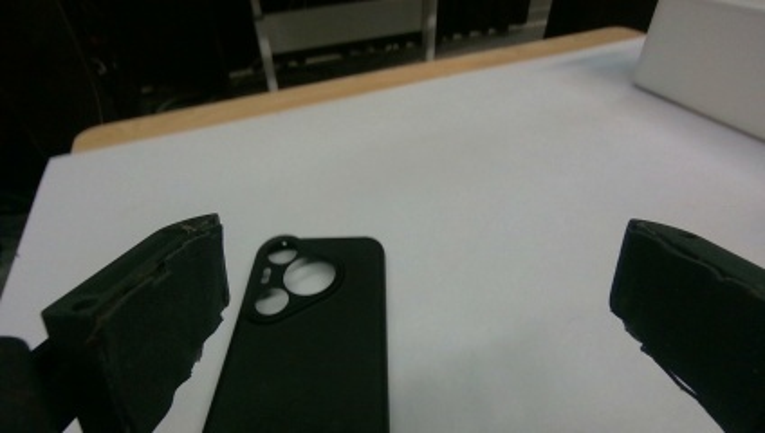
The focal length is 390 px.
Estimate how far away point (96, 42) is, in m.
1.538
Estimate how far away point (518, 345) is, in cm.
19.8
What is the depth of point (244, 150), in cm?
34.0
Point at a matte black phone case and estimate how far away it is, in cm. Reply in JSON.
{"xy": [304, 376], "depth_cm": 17.9}
